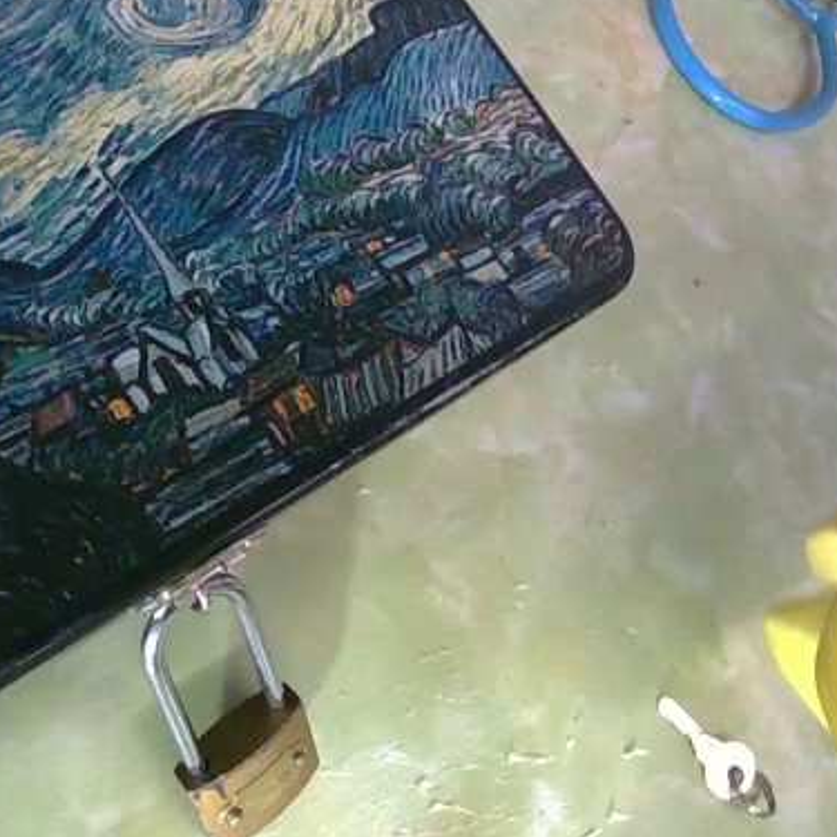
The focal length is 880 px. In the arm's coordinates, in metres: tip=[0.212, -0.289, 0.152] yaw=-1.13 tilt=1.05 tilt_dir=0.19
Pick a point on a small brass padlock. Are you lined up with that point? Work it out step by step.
Small brass padlock: at (242, 755)
Spot straight below the gripper: (145, 677)
Gap right in the image ≈ 0.019 m
Gap up in the image ≈ -0.017 m
Image right, in the arm's axes = (cos(yaw), sin(yaw)) = (cos(-1.13), sin(-1.13)) = (0.427, -0.904)
Image up, in the arm's axes = (-sin(yaw), cos(yaw)) = (0.904, 0.427)
Move = gap right × image right + gap up × image up = 0.019 × (0.427, -0.904) + (-0.017) × (0.904, 0.427) = (-0.007, -0.024) m
Goal = tip + move = (0.212, -0.289) + (-0.007, -0.024) = (0.205, -0.313) m
Distance to move = √((-0.007)² + (-0.024)²) = 0.025 m
Lined up (within 0.02 m)? 0.025 ≥ 0.02, so no
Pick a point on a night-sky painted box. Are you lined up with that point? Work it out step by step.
Night-sky painted box: at (59, 150)
Spot straight below the gripper: (145, 677)
Gap right in the image ≈ -0.043 m
Gap up in the image ≈ 0.079 m
Image right, in the arm's axes = (cos(yaw), sin(yaw)) = (cos(-1.13), sin(-1.13)) = (0.427, -0.904)
Image up, in the arm's axes = (-sin(yaw), cos(yaw)) = (0.904, 0.427)
Move = gap right × image right + gap up × image up = -0.043 × (0.427, -0.904) + 0.079 × (0.904, 0.427) = (0.053, 0.073) m
Goal = tip + move = (0.212, -0.289) + (0.053, 0.073) = (0.265, -0.216) m
Distance to move = √(0.053² + 0.073²) = 0.090 m
Lined up (within 0.02 m)? 0.090 ≥ 0.02, so no
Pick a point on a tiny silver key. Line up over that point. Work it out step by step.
Tiny silver key: at (706, 748)
Spot straight below the gripper: (145, 677)
Gap right in the image ≈ 0.166 m
Gap up in the image ≈ -0.012 m
Image right, in the arm's axes = (cos(yaw), sin(yaw)) = (cos(-1.13), sin(-1.13)) = (0.427, -0.904)
Image up, in the arm's axes = (-sin(yaw), cos(yaw)) = (0.904, 0.427)
Move = gap right × image right + gap up × image up = 0.166 × (0.427, -0.904) + (-0.012) × (0.904, 0.427) = (0.060, -0.155) m
Goal = tip + move = (0.212, -0.289) + (0.060, -0.155) = (0.272, -0.444) m
Distance to move = √(0.060² + (-0.155)²) = 0.166 m
Lined up already (within 0.02 m)? 0.166 ≥ 0.02, so no
